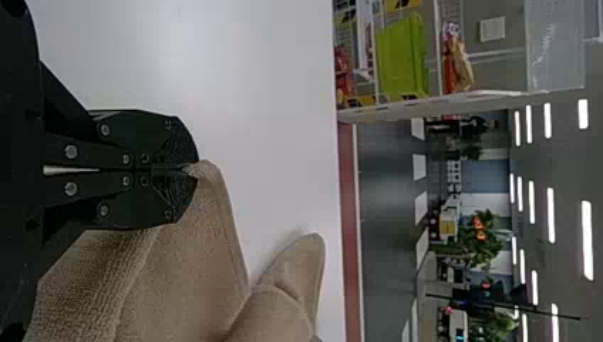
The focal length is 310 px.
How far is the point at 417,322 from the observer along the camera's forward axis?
5.929 meters

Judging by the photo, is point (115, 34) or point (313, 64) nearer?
point (115, 34)

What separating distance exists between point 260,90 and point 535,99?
94.44 inches

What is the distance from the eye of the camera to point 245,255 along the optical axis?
339 mm

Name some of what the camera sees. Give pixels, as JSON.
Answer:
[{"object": "towel", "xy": [192, 262]}]

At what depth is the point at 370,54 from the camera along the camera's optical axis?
1848 mm

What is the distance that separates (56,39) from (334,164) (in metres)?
0.426

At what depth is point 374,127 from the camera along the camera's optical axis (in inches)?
154.45

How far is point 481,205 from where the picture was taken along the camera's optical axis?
9.768 metres

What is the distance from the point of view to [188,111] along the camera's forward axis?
0.919 ft

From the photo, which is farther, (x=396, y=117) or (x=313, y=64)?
(x=396, y=117)

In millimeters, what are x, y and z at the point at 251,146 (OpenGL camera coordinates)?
(-58, 27, -356)

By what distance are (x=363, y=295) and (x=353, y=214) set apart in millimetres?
935

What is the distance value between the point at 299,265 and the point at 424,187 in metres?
7.880

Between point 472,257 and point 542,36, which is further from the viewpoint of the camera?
point 472,257

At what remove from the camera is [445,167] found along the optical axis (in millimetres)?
10207

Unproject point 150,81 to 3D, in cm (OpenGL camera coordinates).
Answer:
(-12.3, 7.1, -24.8)

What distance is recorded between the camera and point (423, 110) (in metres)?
2.378
